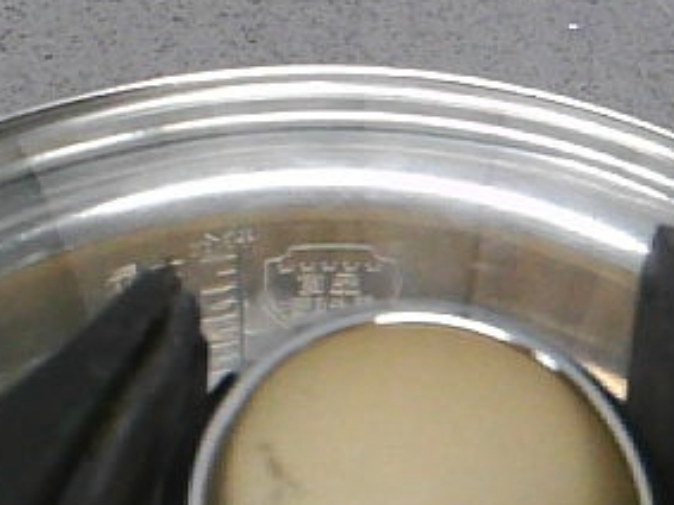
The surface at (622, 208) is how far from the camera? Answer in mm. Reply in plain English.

The surface at (622, 208) sits about 204 millimeters away.

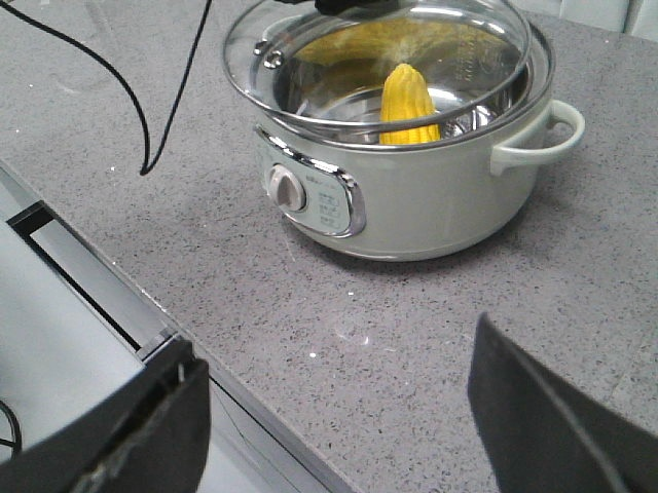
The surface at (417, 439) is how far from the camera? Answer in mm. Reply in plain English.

The surface at (417, 439) sits about 336 millimeters away.

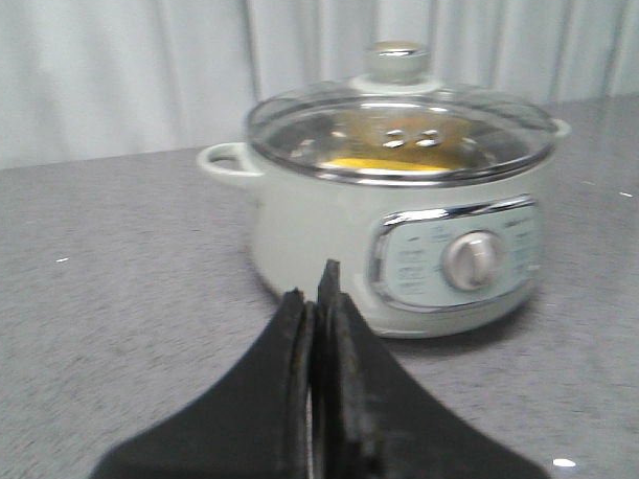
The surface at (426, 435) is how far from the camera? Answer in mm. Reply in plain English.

The surface at (426, 435) sits about 65 millimeters away.

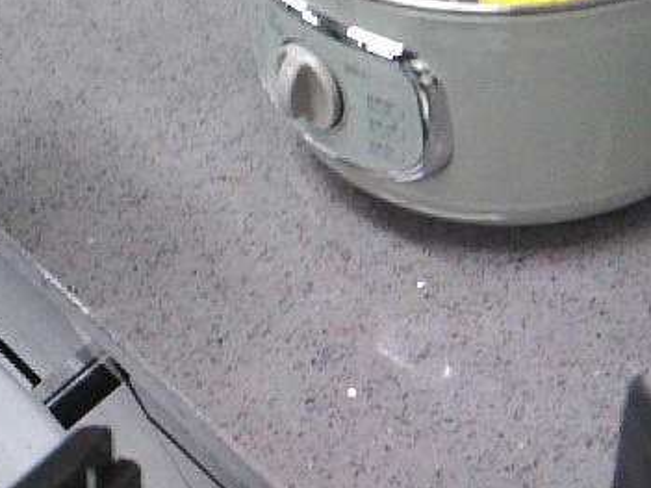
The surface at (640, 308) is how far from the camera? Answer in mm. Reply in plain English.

The surface at (640, 308) sits about 393 millimeters away.

